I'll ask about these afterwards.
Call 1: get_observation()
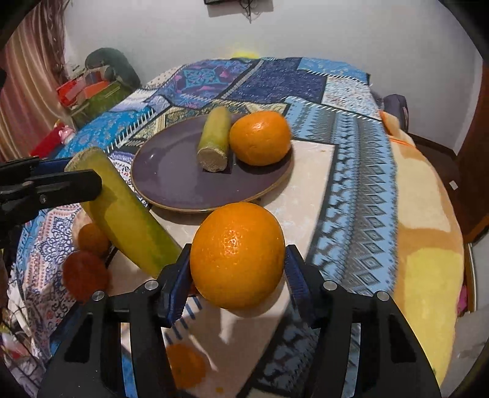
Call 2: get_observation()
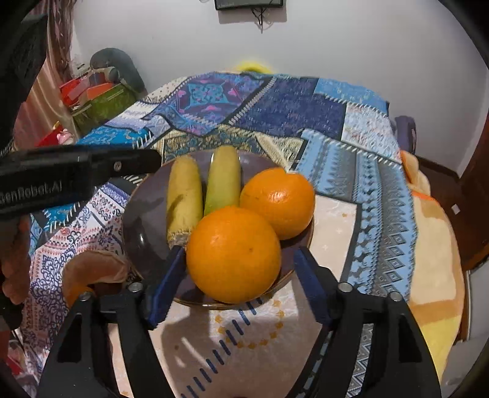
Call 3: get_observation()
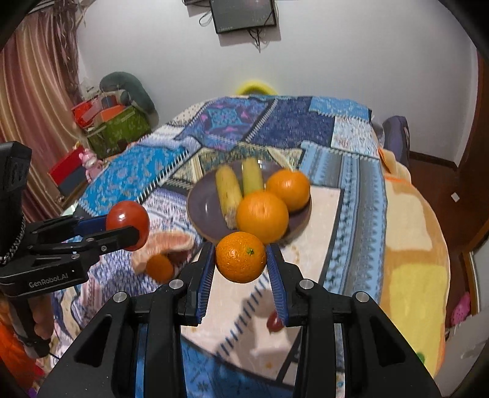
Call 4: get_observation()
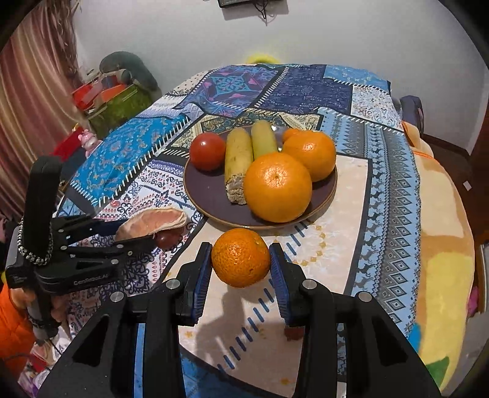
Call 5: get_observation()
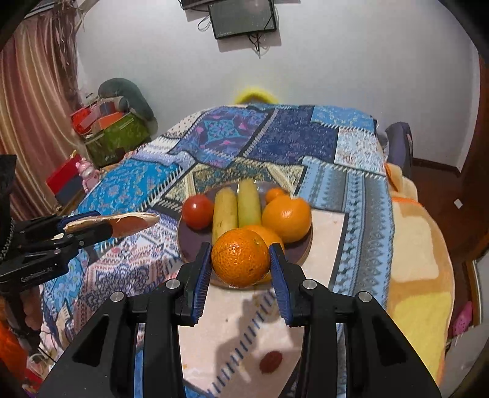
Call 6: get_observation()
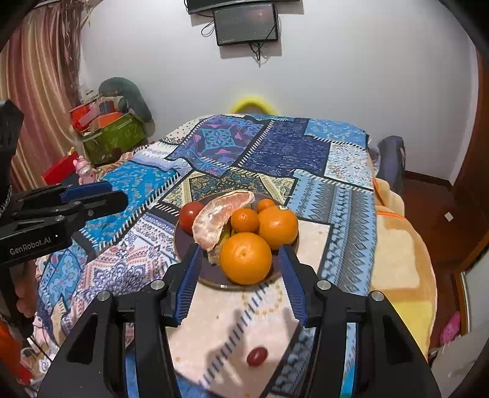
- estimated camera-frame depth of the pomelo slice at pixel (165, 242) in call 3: 25.3 cm
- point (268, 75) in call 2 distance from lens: 45.5 cm
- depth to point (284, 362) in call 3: 14.2 cm
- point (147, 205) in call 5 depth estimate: 34.6 cm
